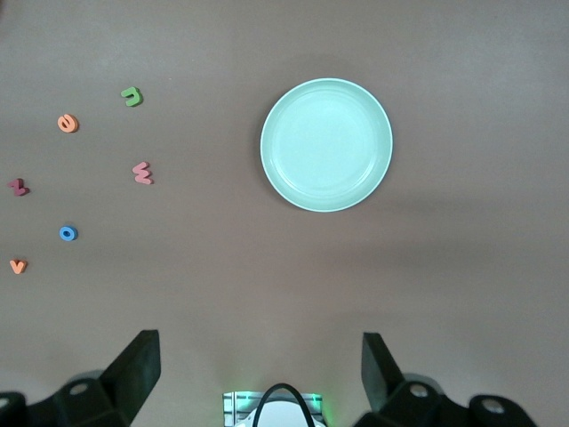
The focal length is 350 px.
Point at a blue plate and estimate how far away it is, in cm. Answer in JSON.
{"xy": [326, 138], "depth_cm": 53.3}
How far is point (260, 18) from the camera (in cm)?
49.0
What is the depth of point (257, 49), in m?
0.50
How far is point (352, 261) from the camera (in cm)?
59.6
